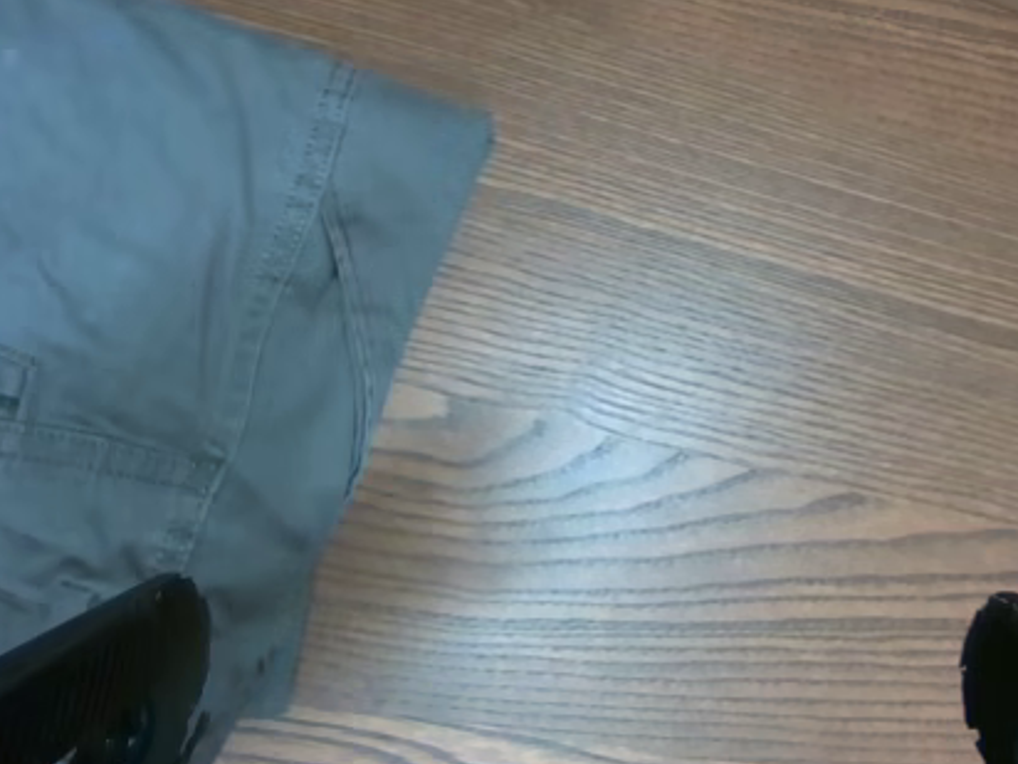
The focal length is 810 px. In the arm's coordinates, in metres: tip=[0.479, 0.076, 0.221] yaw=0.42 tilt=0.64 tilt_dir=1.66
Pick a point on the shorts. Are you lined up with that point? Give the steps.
Shorts: pixel (48, 263)
Going straight down, the gripper lands at: (451, 504)
Error right in the picture ≈ -0.134 m
Error up in the picture ≈ 0.078 m
Picture right, in the arm's axes = (cos(yaw), sin(yaw)) = (cos(0.42), sin(0.42)) = (0.913, 0.408)
Picture up, in the arm's axes = (-sin(yaw), cos(yaw)) = (-0.408, 0.913)
Move = error right × picture right + error up × picture up = -0.134 × (0.913, 0.408) + 0.078 × (-0.408, 0.913) = (-0.154, 0.017) m
New position = tip + move = (0.479, 0.076) + (-0.154, 0.017) = (0.325, 0.093) m
Length of the move = √((-0.154)² + 0.017²) = 0.155 m
Lined up (within 0.02 m)? 0.155 ≥ 0.02, so no
